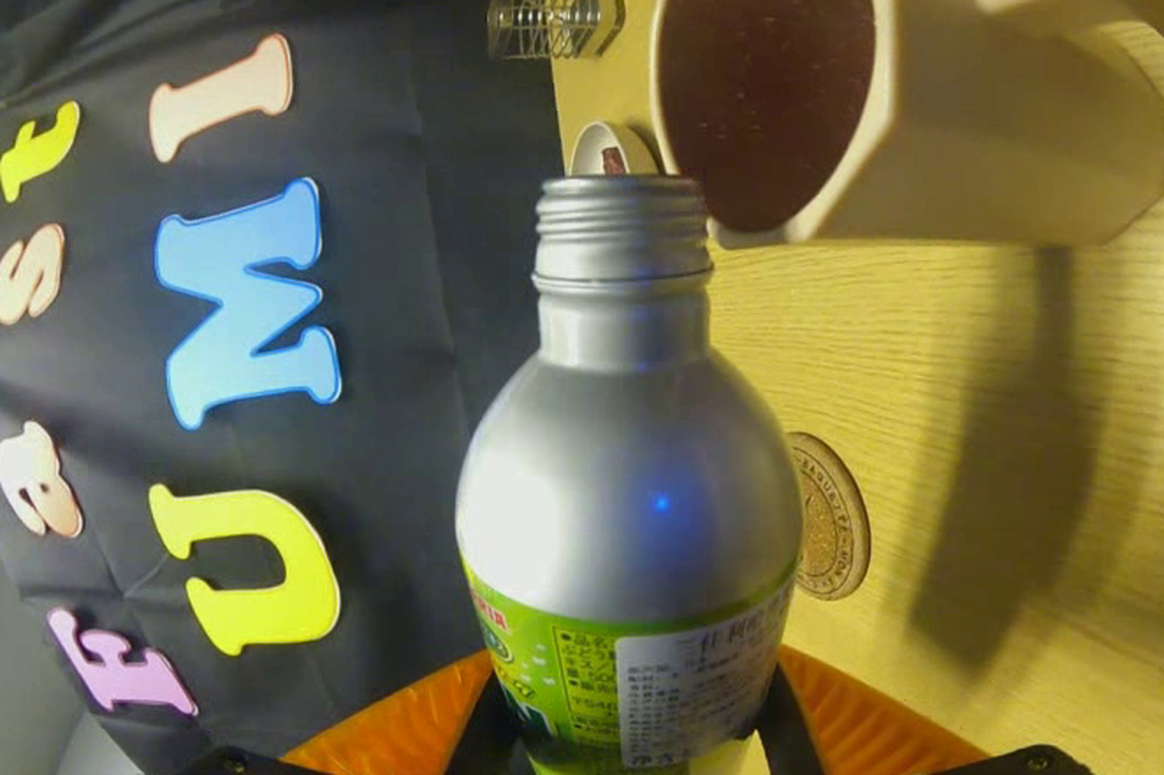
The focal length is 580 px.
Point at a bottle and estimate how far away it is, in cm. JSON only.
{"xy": [623, 512], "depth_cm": 7.9}
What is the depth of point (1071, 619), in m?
0.154
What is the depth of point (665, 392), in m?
0.085
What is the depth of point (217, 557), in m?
0.661
